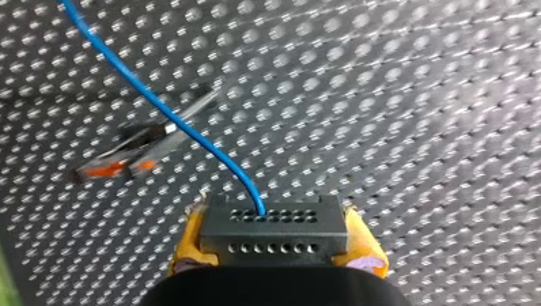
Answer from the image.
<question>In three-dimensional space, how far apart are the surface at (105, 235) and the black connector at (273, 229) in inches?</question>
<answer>12.4 in</answer>
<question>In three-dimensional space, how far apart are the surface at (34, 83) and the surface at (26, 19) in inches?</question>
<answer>2.0 in</answer>
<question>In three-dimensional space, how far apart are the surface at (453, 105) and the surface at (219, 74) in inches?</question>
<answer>6.9 in</answer>
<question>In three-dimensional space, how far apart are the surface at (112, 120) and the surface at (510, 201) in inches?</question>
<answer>12.9 in</answer>
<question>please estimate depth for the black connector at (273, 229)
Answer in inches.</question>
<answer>4.8 in</answer>
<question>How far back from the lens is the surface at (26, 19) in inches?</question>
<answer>12.8 in</answer>
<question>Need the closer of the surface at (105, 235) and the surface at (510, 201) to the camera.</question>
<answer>the surface at (510, 201)</answer>
